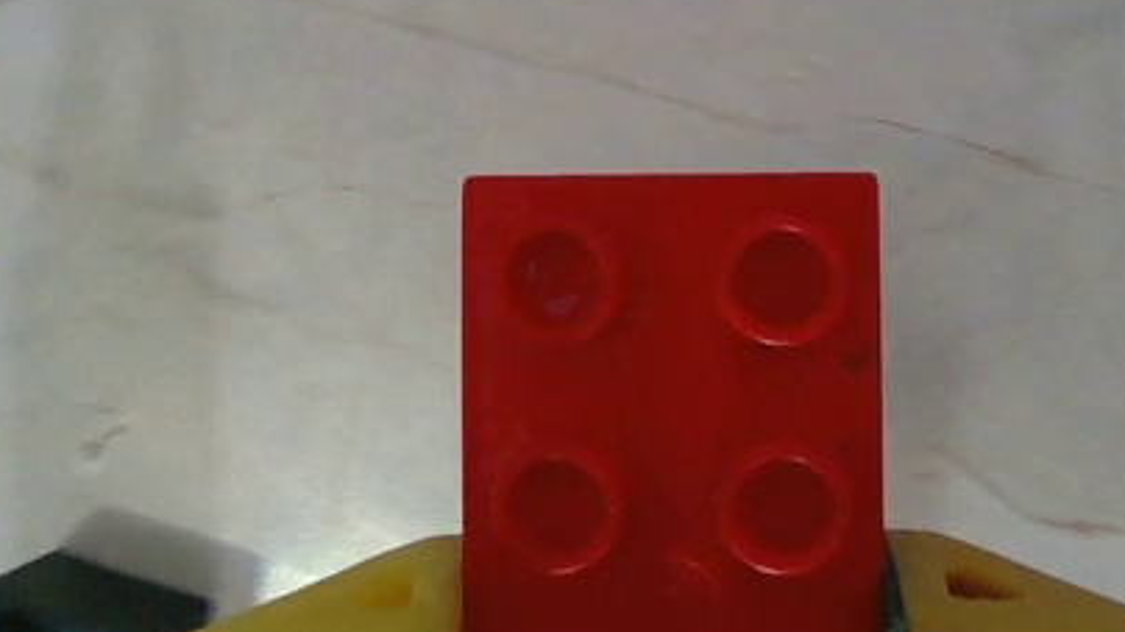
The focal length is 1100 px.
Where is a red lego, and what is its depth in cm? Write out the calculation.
Position in the image: (672, 558)
Edge pixels: (466, 513), (881, 513)
Span in the image = 881 - 466 = 415 px
Real span ≈ 3.1 cm
Distance from the camera = focal length · real span / span in the image = 1100 · 3.1 / 415 = 8.2 cm
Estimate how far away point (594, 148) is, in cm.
17.2
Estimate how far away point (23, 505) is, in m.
0.187
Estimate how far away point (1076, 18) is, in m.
0.161
